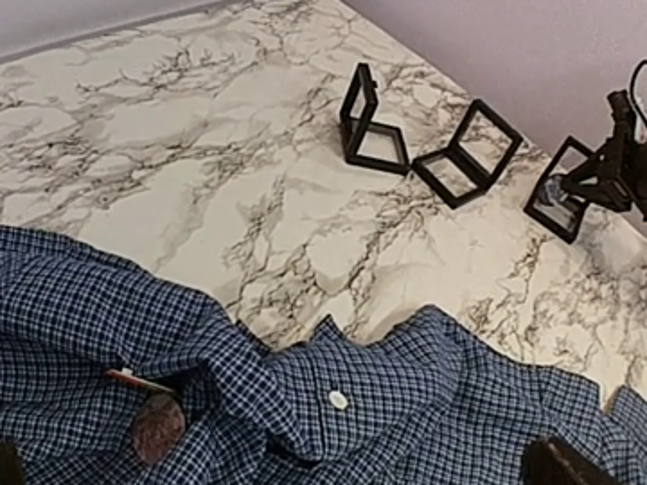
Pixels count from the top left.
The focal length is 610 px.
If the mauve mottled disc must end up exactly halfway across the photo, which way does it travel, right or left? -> right
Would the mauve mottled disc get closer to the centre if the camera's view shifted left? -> yes
